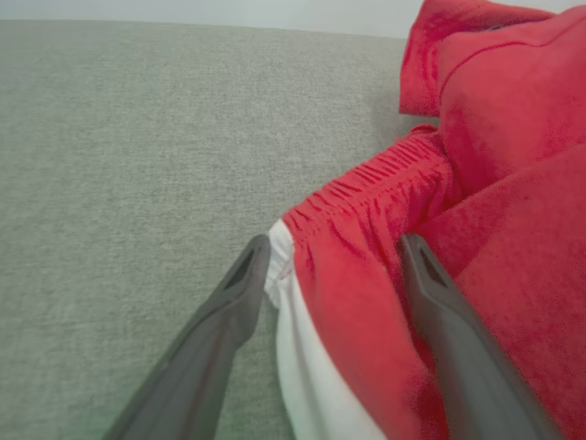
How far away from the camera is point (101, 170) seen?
0.507ft

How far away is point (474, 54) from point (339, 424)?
0.428 ft

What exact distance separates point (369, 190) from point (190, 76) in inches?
5.78

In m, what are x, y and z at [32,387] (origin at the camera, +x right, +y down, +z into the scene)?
(-0.079, 0.051, 0.103)

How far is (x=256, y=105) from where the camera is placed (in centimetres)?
19.5

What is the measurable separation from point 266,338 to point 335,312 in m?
0.03

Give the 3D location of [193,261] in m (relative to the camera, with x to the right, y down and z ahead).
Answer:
(-0.037, 0.016, 0.129)

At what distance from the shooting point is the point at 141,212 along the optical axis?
14.2 cm

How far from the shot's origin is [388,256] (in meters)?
0.11

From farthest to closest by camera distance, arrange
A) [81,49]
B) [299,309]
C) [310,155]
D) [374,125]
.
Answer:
[81,49], [374,125], [310,155], [299,309]

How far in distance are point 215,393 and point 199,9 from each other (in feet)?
1.57

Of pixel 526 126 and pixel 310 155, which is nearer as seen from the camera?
pixel 526 126

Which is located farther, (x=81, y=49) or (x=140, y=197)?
(x=81, y=49)

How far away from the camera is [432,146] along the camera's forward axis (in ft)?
0.43

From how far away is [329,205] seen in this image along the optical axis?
12.5 centimetres

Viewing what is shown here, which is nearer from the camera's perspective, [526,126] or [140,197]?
[526,126]

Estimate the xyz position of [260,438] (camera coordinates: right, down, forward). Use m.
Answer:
(-0.010, 0.066, 0.096)

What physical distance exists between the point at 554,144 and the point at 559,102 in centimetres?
1.6

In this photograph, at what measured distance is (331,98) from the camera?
0.676 feet

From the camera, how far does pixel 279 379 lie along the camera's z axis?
106 mm

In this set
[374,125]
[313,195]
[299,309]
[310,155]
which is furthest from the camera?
[374,125]

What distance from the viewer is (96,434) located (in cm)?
9.6

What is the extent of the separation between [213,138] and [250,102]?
0.04 metres
